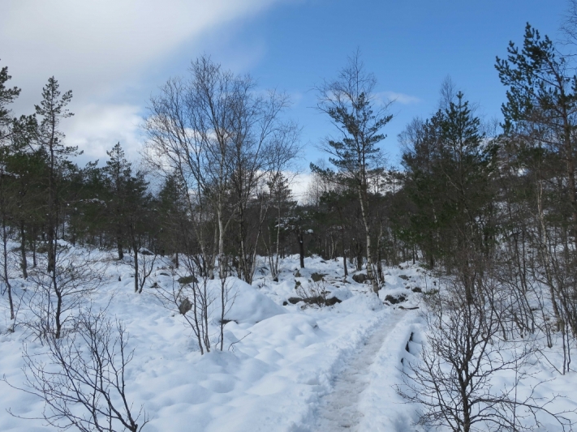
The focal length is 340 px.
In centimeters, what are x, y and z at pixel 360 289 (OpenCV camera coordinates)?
(419, 427, 1950)

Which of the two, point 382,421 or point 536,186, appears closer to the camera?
point 382,421

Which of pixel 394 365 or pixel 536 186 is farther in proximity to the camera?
pixel 536 186

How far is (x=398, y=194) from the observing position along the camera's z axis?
23932mm

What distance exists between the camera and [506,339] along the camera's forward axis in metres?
8.97

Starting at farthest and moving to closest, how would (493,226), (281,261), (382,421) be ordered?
(281,261)
(493,226)
(382,421)

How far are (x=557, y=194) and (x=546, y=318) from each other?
14.7ft

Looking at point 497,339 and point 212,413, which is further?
point 497,339

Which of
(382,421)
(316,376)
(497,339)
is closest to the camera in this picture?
(382,421)

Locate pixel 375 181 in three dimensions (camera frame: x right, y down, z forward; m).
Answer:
(5.77, -2.26, 22.34)

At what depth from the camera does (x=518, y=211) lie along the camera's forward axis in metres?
11.1

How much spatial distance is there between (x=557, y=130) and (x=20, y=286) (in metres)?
21.2

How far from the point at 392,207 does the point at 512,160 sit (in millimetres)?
11207

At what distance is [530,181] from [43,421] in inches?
540

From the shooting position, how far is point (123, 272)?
21339 mm

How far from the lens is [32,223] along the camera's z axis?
57.2 ft

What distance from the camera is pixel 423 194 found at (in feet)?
55.9

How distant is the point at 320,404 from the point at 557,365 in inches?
207

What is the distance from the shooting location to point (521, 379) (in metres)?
6.51

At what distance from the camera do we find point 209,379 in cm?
616

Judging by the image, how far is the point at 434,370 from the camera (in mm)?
7063

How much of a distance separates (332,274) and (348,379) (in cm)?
2011

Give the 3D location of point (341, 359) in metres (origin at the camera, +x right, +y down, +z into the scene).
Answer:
(1.26, 3.41, 8.01)
